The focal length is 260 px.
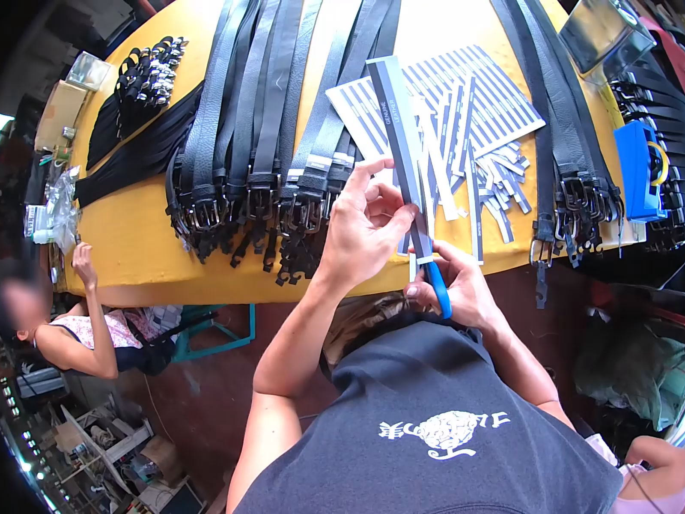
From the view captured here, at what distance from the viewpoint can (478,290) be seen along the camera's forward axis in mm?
266

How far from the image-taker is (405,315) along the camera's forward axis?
529mm

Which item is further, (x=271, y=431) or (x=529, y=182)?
(x=529, y=182)

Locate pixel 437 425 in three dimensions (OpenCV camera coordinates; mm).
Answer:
(87, 162, 202)

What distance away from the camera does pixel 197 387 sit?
4.943ft

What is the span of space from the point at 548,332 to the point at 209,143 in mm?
1930

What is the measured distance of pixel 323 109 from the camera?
1.296 feet

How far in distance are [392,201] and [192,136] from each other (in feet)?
1.37

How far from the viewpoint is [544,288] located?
13.41 inches

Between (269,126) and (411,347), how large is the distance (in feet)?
1.48

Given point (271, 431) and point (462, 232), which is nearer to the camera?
point (271, 431)

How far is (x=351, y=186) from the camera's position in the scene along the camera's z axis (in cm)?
23.2

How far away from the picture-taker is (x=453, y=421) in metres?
0.20

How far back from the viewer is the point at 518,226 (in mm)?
363

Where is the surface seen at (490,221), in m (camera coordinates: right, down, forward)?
(0.236, -0.058, 0.373)

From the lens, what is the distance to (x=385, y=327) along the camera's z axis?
525mm

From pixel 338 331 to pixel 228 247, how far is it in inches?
11.51

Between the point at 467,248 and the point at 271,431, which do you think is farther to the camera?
the point at 467,248

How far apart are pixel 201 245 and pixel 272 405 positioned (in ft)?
1.12

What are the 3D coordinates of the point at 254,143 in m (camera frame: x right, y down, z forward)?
(-0.164, -0.204, 0.431)

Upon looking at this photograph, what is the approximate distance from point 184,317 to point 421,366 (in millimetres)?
942
